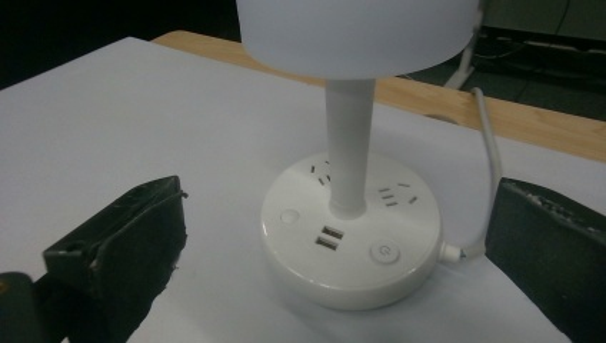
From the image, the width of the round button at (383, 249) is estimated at 1.6 centimeters.
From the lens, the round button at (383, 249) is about 17.7 centimeters away.
